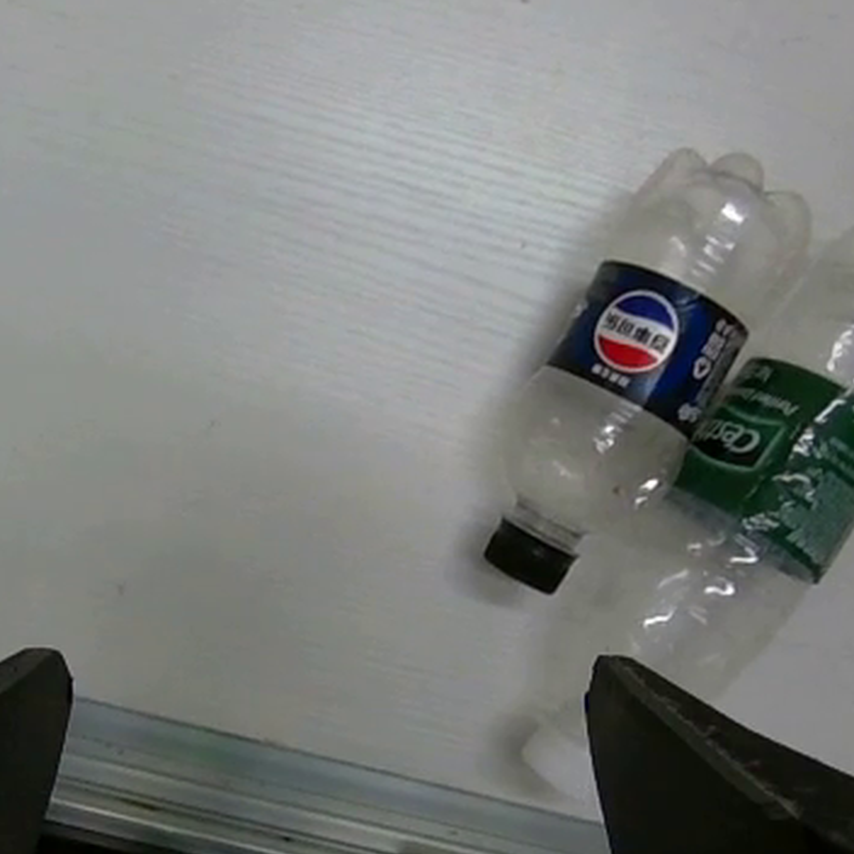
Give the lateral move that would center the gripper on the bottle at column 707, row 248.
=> For the fingers to line up with the bottle at column 707, row 248, the hand should shift 117 millimetres to the right.
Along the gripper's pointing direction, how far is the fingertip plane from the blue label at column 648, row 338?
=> The fingertips would come level with the blue label at column 648, row 338 after a forward move of 174 millimetres.
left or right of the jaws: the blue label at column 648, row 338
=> With respect to the fingers, the blue label at column 648, row 338 is located on the right.
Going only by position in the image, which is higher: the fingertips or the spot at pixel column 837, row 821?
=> The fingertips are higher in the image.
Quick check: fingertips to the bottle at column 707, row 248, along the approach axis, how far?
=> The approach-axis offset between the TCP and the bottle at column 707, row 248 is 192 millimetres.
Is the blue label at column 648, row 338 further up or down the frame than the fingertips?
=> In the frame, the blue label at column 648, row 338 appears further up.
